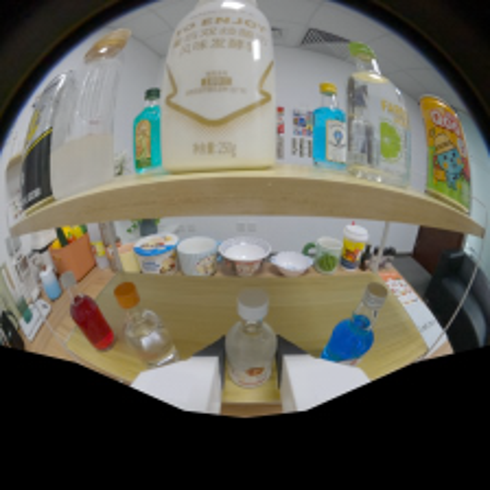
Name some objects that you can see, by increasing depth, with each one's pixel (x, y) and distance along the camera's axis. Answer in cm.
1. blue liquid bottle: [351, 337], 11.8 cm
2. clear bottle with orange cap: [147, 335], 11.9 cm
3. blue liquid bottle: [329, 121], 13.4 cm
4. teal liquid bottle: [147, 158], 15.8 cm
5. white yogurt cup: [156, 252], 49.1 cm
6. white mug: [197, 257], 50.0 cm
7. white yogurt bottle: [355, 237], 52.1 cm
8. white bowl: [246, 254], 58.0 cm
9. white bowl: [289, 263], 58.8 cm

